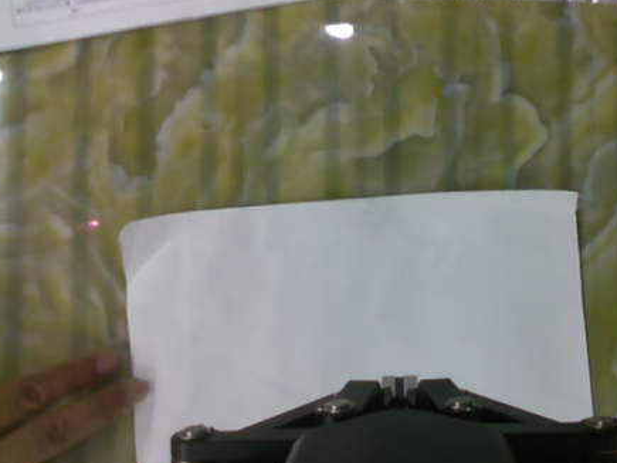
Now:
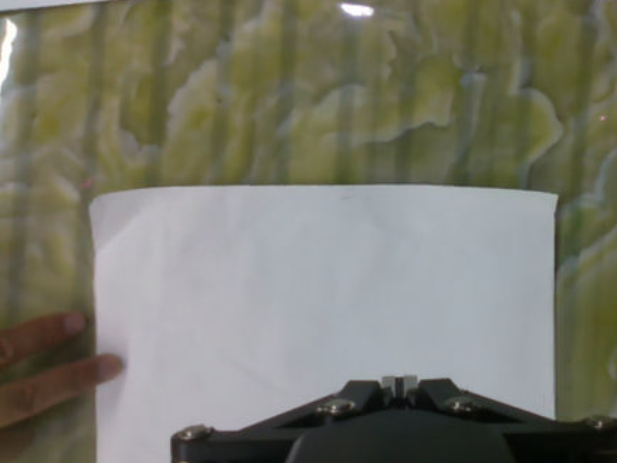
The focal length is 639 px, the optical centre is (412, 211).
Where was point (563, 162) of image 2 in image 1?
[550, 165]
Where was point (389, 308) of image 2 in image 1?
[388, 322]
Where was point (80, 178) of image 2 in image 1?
[72, 214]
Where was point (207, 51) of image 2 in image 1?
[191, 80]
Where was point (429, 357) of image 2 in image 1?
[431, 368]
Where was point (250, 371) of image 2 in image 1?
[253, 395]
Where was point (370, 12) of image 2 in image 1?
[350, 30]
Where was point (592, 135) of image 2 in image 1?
[576, 136]
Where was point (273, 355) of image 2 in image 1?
[275, 377]
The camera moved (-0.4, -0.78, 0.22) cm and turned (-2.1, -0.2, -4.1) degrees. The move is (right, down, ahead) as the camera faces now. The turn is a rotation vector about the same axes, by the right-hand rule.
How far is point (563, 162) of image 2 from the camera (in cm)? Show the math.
Same point in image 1: (550, 165)
Lens distortion: small
Without the rotation = (550, 165) rotated by (2.1, 0.2, 4.1) degrees = (557, 151)
Disparity in y = 151 - 162 = -11 px
Pixels from centre = 151 - 211 = -60 px
Depth = (focal length * move down - pixels from centre * move ahead) / disparity = (639 * (-0.78) - (-60) * 0.22) / (-11) = (-498.42 - (-13.2)) / (-11) = -485.22 / (-11) = 44.1 cm
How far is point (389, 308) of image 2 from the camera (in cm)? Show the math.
Same point in image 1: (388, 322)
Lens distortion: small
Without the rotation = (388, 322) rotated by (2.1, 0.2, 4.1) degrees = (383, 296)
Disparity in y = 296 - 308 = -12 px
Pixels from centre = 296 - 211 = 85 px
Depth = (focal length * move down - pixels from centre * move ahead) / disparity = (639 * (-0.78) - 85 * 0.22) / (-12) = (-498.42 - 18.7) / (-12) = -517.12 / (-12) = 43.1 cm
